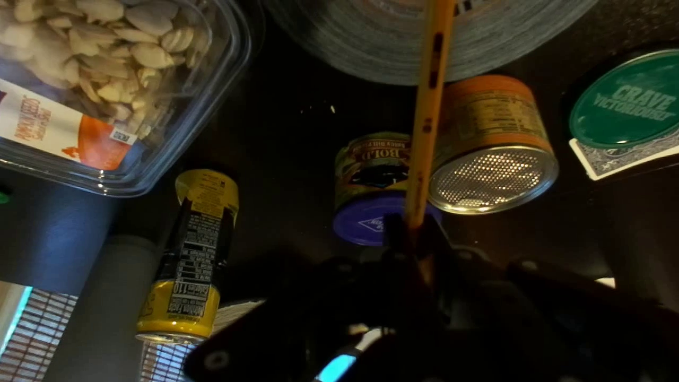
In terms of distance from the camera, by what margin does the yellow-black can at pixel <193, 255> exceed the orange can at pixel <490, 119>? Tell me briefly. Estimated 7.1 cm.
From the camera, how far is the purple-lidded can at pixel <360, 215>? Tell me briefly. Roughly 29.7 cm from the viewpoint.
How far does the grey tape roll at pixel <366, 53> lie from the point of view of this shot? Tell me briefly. It's 18.8 cm away.
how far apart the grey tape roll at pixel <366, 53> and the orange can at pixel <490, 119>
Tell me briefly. About 9.5 cm apart.
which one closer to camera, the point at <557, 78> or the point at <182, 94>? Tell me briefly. The point at <182, 94> is nearer.
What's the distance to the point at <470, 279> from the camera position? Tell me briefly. 10.8 cm, roughly.
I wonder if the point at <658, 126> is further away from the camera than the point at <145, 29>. yes
